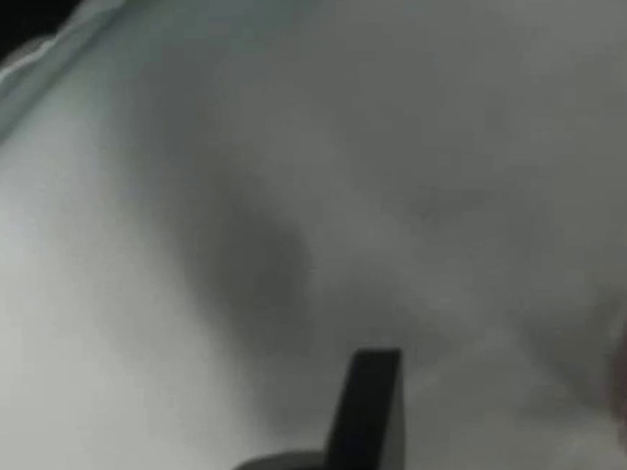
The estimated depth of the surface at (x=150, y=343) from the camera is 18.4 centimetres.
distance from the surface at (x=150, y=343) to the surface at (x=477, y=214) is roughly 5.9 centimetres
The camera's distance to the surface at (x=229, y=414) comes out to 18.5 centimetres.
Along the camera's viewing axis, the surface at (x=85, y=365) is 18.7 centimetres out.
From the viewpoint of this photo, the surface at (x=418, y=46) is 16.5 centimetres away.
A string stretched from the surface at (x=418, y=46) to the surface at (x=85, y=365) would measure 7.8 centimetres.
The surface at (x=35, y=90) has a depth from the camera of 18.7 centimetres.
